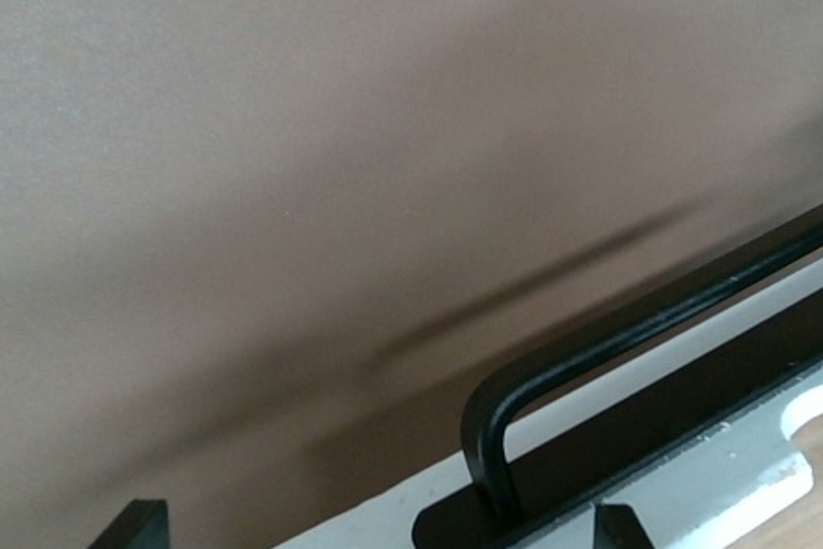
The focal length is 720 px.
How far is the handle at (x=688, y=296) beyond where the jaws currently end, along the gripper axis? [metres] Roughly is fine. 0.04m
Does the end effector need a leftward or rightward shift to align with the handle at (x=688, y=296)? right
Determine the vertical component, in the gripper camera image, of the handle at (x=688, y=296)'s offset from the gripper's pointing line. [metres] Roughly is fine. 0.04m up
